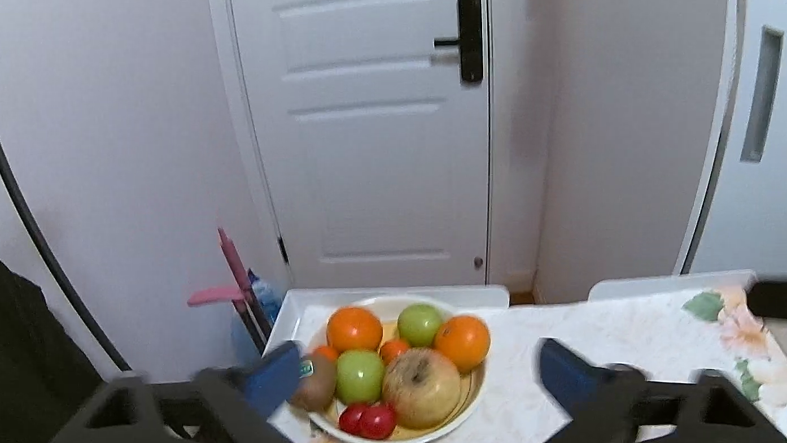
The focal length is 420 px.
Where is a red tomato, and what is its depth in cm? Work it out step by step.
Pixel: (379, 418)
Opposite edges: (359, 421), (396, 421)
Apparent size = 396 - 359 = 37 px
True size ~ 3.2 cm
Distance from the camera = focal length * true size / apparent size = 420 * 3.2 / 37 = 36.3 cm
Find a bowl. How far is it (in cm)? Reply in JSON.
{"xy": [385, 307], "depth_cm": 49.6}
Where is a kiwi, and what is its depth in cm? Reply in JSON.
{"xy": [313, 396], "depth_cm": 35.1}
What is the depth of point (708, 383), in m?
0.080
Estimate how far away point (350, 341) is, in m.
0.427
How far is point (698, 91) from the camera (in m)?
0.454
